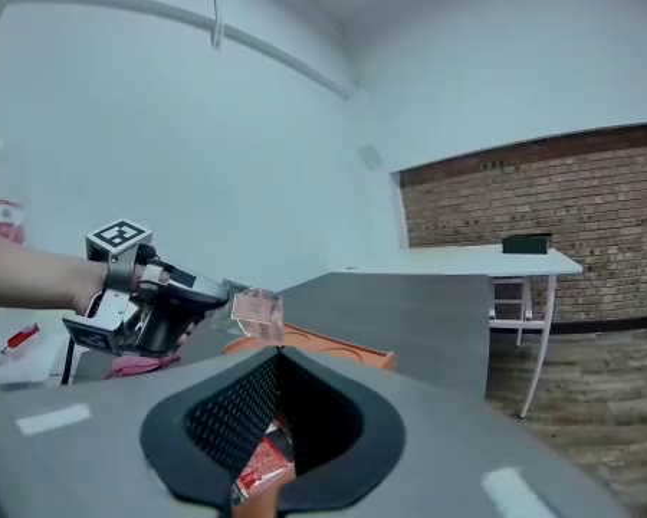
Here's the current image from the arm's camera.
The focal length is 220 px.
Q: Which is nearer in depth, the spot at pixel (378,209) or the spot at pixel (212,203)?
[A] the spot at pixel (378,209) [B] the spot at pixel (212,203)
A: B
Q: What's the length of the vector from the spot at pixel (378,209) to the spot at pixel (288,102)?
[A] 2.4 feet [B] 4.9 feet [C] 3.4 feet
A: C
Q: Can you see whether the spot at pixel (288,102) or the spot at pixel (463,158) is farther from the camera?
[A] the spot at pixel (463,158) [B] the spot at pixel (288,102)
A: A
